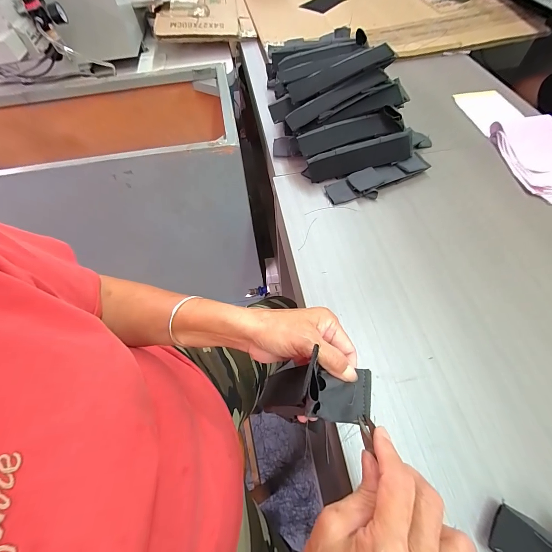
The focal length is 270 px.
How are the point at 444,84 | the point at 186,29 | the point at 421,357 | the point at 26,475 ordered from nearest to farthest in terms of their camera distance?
1. the point at 26,475
2. the point at 421,357
3. the point at 444,84
4. the point at 186,29

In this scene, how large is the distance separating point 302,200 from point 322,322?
30.1cm

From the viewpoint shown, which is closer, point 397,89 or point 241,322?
point 241,322

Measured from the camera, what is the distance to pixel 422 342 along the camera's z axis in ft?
1.17

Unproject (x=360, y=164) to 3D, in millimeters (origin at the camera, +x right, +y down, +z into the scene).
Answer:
(153, -202, 497)

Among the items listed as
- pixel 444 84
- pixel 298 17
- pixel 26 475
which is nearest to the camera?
pixel 26 475

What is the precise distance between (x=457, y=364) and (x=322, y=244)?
241mm

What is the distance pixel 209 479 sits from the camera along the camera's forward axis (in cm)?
26.1

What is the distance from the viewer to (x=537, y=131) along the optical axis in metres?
0.52

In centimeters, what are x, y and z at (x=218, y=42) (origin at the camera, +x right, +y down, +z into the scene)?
(-18.7, -75.7, 88.9)

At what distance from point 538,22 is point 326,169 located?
890 millimetres

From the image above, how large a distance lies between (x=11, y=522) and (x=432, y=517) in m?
0.23

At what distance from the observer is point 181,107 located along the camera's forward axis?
2.865 feet

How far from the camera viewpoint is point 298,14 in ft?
3.08

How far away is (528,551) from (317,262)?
35.5 cm

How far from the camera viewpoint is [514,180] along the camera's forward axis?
487mm

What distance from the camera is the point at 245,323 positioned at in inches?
10.03

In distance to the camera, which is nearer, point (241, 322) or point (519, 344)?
point (241, 322)

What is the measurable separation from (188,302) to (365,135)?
42.3 centimetres

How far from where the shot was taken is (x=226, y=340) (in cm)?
27.6

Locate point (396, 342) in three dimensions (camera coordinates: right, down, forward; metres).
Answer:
(0.157, 0.087, 0.359)

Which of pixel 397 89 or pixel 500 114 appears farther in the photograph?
pixel 500 114

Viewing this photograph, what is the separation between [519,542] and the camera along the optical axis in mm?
243
